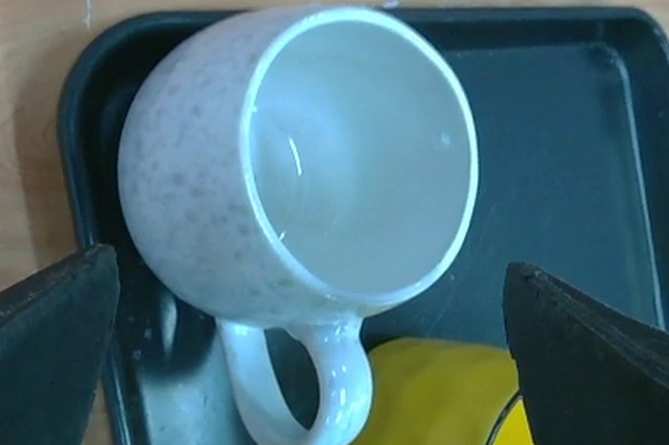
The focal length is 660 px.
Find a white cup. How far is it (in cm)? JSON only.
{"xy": [297, 149], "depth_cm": 25.7}
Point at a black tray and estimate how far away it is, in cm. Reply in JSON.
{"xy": [588, 188], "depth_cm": 36.2}
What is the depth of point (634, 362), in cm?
8.7
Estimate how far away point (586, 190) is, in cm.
36.2
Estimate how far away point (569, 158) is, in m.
0.355
